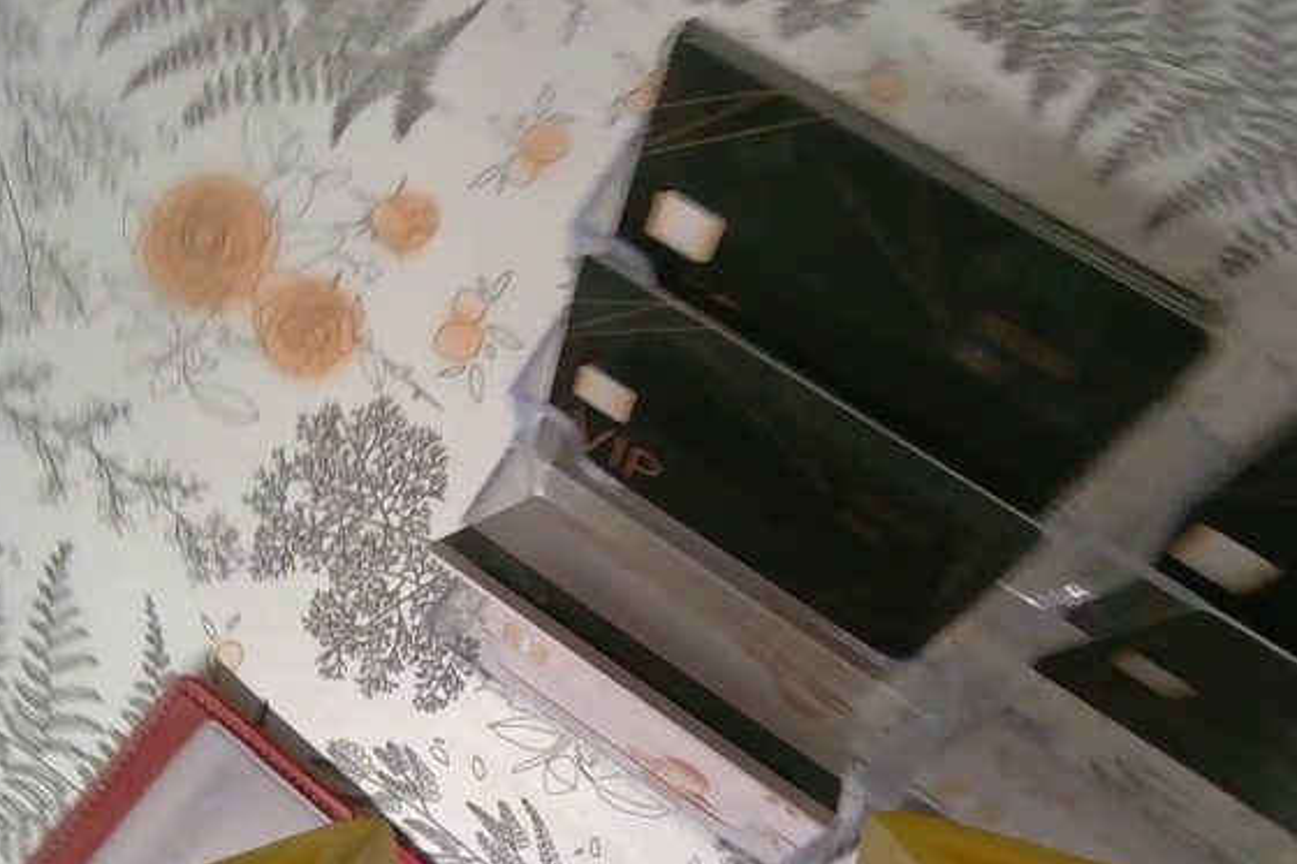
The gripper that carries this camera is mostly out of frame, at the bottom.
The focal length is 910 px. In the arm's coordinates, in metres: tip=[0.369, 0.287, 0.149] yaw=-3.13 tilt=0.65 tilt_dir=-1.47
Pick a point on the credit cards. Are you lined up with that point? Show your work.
Credit cards: pixel (902, 281)
Where the gripper would land if it went straight down: (662, 769)
Error right in the image ≈ 0.041 m
Error up in the image ≈ 0.077 m
Image right, in the arm's axes = (cos(yaw), sin(yaw)) = (cos(-3.13), sin(-3.13)) = (-1.000, -0.012)
Image up, in the arm's axes = (-sin(yaw), cos(yaw)) = (0.012, -1.000)
Move = error right * image right + error up * image up = 0.041 * (-1.000, -0.012) + 0.077 * (0.012, -1.000) = (-0.040, -0.077) m
New position = tip + move = (0.369, 0.287) + (-0.040, -0.077) = (0.329, 0.210) m
Distance to move = sqrt((-0.040)^2 + (-0.077)^2) = 0.087 m
Lined up (within 0.02 m)? 0.087 >= 0.02, so no
